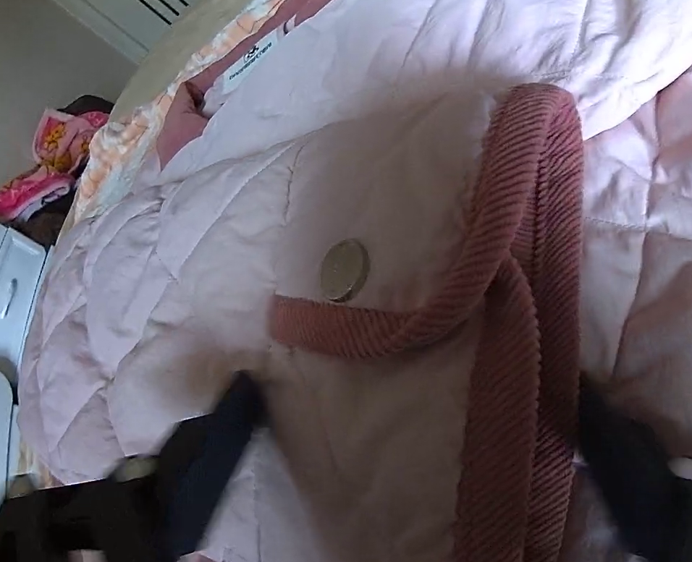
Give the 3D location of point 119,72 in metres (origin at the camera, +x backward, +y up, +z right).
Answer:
(-2.706, 1.477, -1.729)

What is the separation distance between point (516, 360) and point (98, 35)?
3689 millimetres

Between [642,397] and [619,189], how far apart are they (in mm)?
62

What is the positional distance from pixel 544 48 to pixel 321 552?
6.54 inches

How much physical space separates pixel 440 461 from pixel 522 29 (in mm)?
141

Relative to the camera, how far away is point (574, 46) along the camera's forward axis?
0.380 feet

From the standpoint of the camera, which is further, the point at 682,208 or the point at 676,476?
the point at 682,208

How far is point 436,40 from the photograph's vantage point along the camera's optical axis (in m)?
0.157

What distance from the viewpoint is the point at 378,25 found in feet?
0.611

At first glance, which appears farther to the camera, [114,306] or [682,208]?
[114,306]

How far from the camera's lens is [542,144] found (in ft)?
0.275

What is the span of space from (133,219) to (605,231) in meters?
0.221

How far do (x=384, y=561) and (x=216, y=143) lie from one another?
227 mm

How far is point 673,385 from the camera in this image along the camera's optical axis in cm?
8.1

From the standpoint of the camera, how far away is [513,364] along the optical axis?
7.7 cm

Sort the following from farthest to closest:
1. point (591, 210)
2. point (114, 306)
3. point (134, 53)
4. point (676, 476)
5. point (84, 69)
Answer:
point (134, 53)
point (84, 69)
point (114, 306)
point (591, 210)
point (676, 476)

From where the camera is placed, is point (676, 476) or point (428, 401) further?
point (428, 401)

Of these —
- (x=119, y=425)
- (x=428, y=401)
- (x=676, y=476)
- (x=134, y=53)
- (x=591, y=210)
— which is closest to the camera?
(x=676, y=476)

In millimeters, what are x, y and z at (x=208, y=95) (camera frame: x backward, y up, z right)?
(-397, 179, -141)

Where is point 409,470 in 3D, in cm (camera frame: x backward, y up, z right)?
(-8.7, -4.0, 1.2)

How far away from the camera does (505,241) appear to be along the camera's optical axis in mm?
81

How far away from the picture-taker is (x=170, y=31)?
1.232 m

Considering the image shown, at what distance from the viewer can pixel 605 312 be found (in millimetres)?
102
